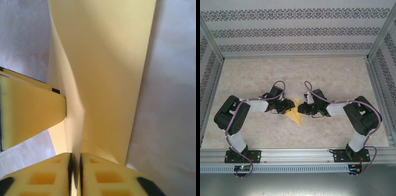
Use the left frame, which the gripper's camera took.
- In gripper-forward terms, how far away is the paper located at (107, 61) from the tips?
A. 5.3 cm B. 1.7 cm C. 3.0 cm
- C
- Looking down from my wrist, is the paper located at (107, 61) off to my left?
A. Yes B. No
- B
